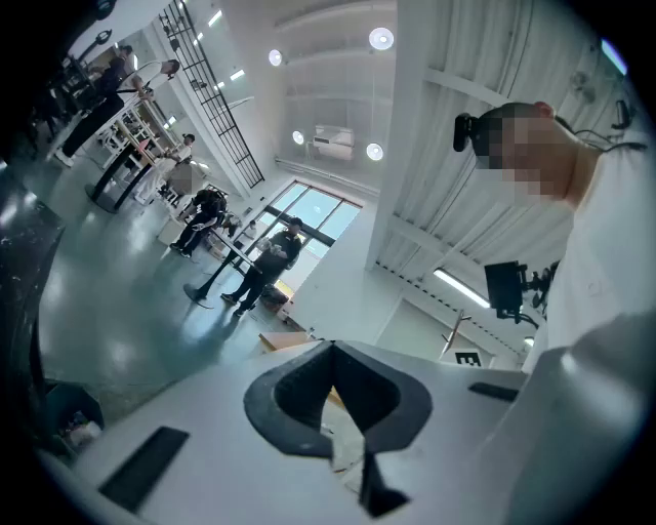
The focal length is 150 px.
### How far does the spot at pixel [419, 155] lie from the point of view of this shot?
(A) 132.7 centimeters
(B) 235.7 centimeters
A

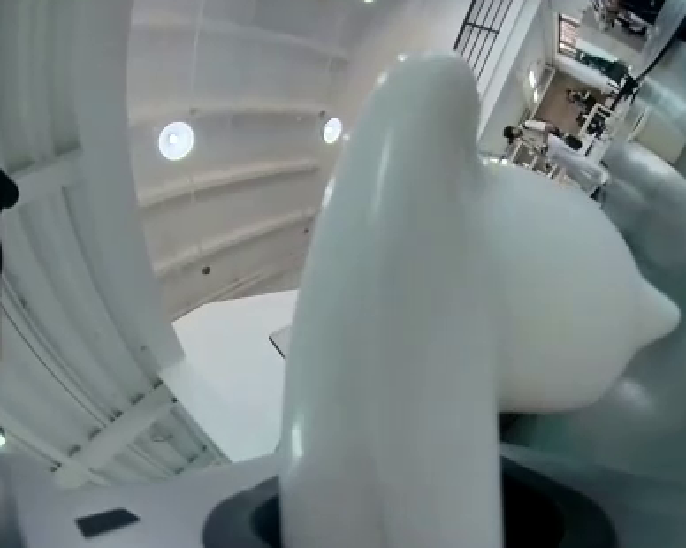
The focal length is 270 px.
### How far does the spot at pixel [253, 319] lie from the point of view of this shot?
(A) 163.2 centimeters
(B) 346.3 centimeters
B

